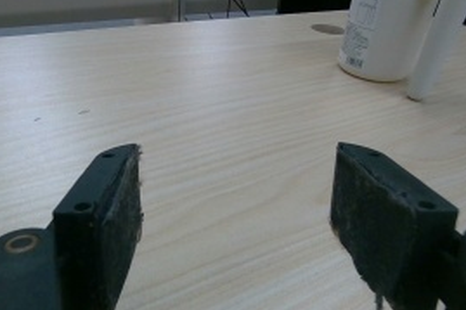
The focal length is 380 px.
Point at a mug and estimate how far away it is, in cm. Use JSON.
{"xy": [411, 2], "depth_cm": 31.6}
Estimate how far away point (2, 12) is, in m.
1.31
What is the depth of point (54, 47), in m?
0.39
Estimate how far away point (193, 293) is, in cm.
15.8
